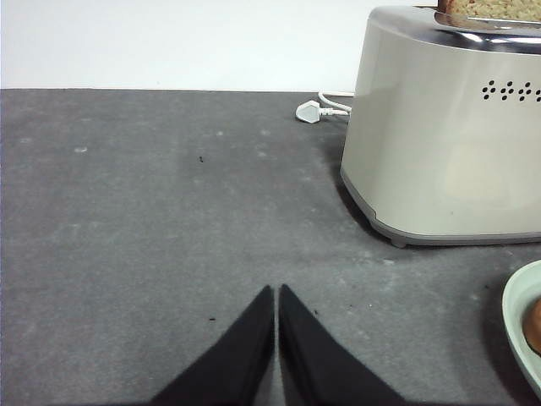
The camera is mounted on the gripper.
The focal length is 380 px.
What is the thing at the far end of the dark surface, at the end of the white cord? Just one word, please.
Plug
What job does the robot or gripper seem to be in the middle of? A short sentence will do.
It seems to be doing a kitchen task involving toast, though the gripper isn't holding anything visible yet.
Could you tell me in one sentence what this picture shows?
A cream-coloured appliance with bread sticking out of its top stands on a dark grey surface, with a pale dish partly visible at the right and dark gripper fingers at the bottom.
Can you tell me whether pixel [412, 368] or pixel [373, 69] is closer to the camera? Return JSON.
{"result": "pixel [412, 368]"}
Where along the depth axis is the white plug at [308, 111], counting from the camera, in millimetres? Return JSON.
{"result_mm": 608}
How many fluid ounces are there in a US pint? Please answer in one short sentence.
There are 16 US fluid ounces in a US pint.
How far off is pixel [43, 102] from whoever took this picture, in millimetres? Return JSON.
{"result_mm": 605}
